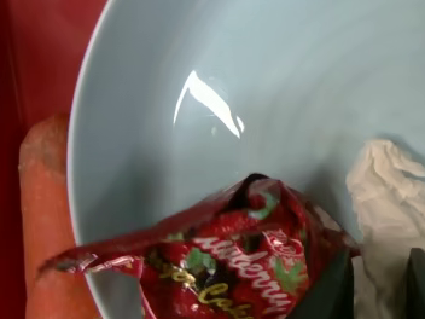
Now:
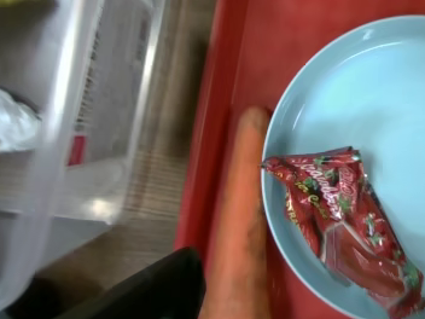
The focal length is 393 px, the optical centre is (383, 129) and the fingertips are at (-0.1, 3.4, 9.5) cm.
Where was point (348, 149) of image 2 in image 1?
[258, 184]
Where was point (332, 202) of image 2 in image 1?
[264, 279]
